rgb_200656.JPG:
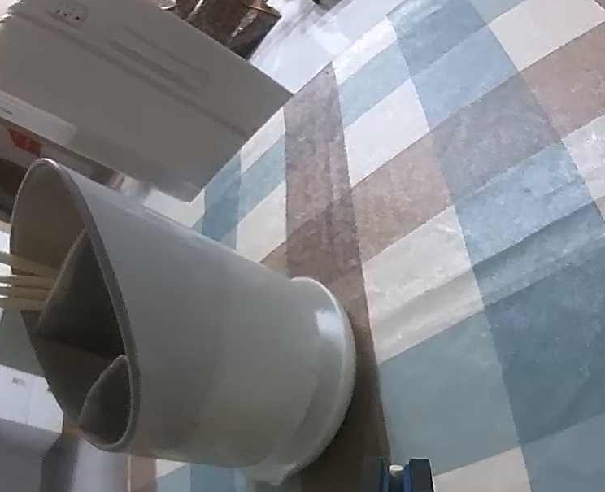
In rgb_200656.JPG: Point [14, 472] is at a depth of 1848mm.
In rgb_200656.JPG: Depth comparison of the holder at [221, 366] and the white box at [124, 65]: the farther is the white box.
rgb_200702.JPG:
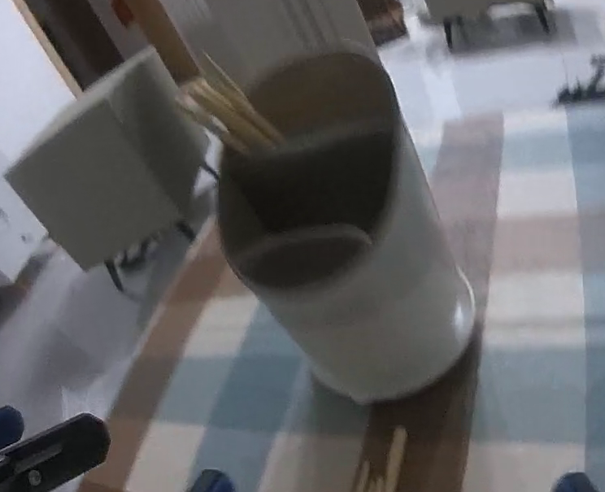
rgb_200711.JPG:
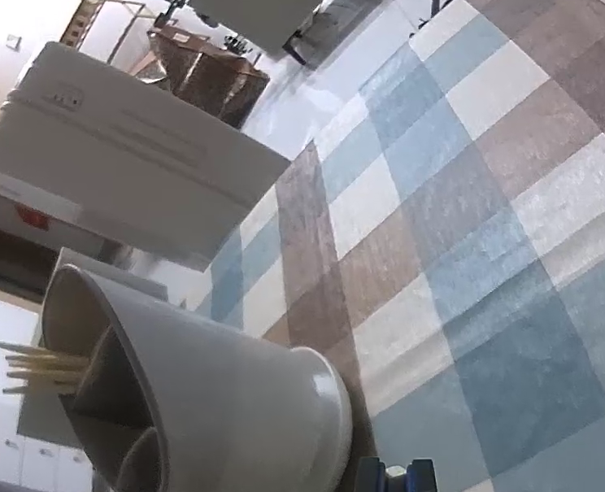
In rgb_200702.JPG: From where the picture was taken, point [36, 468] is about 133mm away.
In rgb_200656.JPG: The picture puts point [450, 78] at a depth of 294mm.
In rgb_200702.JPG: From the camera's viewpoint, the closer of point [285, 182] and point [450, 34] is point [285, 182].
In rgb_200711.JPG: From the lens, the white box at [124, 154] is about 975mm away.
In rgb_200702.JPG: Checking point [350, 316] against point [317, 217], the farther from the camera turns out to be point [317, 217].
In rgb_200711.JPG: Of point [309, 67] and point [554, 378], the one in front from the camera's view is point [554, 378].
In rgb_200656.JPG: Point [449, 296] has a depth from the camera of 223mm.
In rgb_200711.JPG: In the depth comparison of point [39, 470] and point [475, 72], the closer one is point [475, 72].
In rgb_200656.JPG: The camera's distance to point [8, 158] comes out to 3273mm.
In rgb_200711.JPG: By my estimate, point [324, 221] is 400mm from the camera.
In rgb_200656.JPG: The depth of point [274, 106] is 1085mm.
